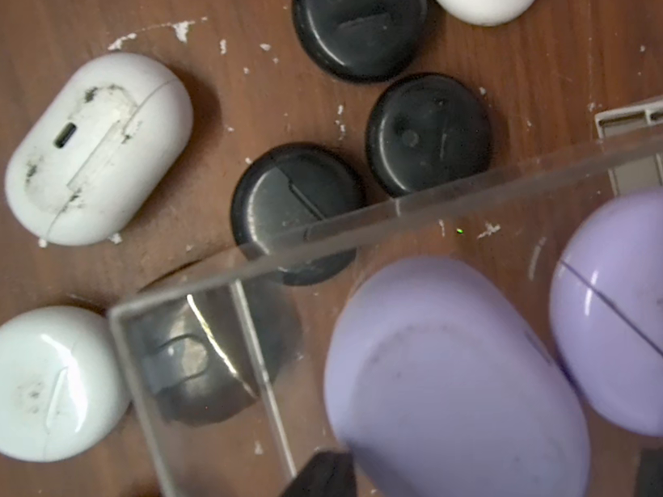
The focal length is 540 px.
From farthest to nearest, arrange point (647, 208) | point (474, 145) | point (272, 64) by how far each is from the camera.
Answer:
point (272, 64) > point (474, 145) > point (647, 208)

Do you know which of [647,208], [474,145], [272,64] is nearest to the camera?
[647,208]

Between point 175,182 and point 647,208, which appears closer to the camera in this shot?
point 647,208

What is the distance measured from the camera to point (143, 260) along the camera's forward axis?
237 mm

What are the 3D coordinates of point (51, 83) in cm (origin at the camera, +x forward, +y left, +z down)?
(23.1, 10.0, -5.9)

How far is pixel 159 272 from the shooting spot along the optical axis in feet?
0.779

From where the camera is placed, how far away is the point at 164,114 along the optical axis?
0.691 feet

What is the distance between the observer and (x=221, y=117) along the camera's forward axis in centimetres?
22.7

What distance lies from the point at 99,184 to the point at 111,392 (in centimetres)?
7.1

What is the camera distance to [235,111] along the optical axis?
0.744 feet

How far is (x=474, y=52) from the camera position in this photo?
0.704ft

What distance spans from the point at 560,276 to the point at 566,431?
0.029 m

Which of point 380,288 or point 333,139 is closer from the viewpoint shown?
point 380,288

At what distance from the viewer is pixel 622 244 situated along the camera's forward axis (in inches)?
4.04

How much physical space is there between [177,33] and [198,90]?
22 mm

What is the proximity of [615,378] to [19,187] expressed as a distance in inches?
7.73

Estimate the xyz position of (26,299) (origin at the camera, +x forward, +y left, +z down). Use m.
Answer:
(0.243, 0.108, 0.015)

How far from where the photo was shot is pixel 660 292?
0.331 feet

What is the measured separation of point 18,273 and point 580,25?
0.240 m

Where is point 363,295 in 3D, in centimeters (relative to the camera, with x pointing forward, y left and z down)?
(10.9, -0.7, 0.8)

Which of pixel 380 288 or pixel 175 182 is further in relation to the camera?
pixel 175 182

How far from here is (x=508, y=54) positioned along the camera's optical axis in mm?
213

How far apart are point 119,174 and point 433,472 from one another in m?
0.154
